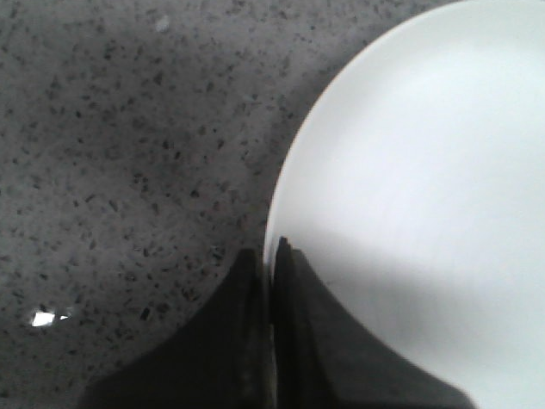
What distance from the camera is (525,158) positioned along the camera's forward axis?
0.16 metres

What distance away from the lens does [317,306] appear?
0.290ft

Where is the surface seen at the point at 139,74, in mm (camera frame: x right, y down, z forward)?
(-42, -41, 132)

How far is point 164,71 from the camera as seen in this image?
0.13 metres

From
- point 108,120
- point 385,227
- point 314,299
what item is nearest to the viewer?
point 314,299

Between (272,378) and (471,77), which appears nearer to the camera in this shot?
(272,378)

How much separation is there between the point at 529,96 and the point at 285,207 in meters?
0.11

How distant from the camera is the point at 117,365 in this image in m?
0.12

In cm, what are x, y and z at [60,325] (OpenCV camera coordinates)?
(-6.0, 3.4, 12.3)

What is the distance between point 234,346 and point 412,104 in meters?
0.12

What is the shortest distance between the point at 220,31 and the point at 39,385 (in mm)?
119

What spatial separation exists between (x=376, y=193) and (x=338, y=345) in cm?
8.6

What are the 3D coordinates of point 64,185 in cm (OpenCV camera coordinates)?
(-6.1, -0.6, 12.5)

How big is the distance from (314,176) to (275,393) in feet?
0.23

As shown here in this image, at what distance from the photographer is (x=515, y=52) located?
0.522ft

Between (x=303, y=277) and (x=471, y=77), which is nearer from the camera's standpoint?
(x=303, y=277)

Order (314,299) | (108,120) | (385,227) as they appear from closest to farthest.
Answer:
(314,299) → (108,120) → (385,227)

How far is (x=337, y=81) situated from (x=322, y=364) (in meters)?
0.10

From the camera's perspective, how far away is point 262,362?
95mm

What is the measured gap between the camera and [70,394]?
0.401ft

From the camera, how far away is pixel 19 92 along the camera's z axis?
0.12 metres

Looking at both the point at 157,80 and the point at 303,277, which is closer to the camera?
the point at 303,277

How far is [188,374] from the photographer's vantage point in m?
0.06
